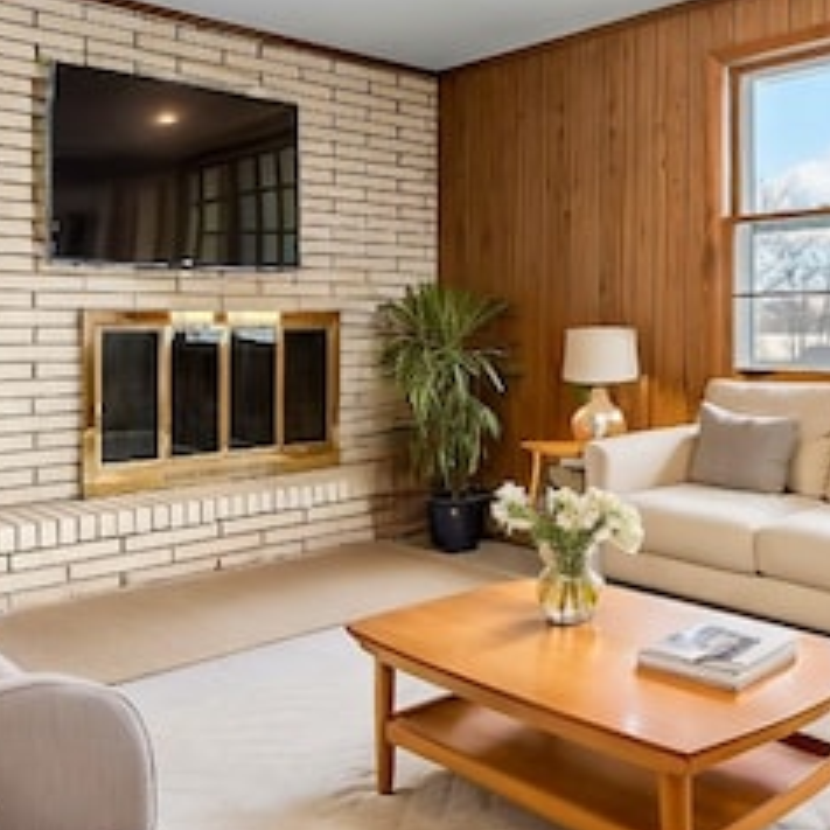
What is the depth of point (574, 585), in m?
2.631
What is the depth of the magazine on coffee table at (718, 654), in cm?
231.8
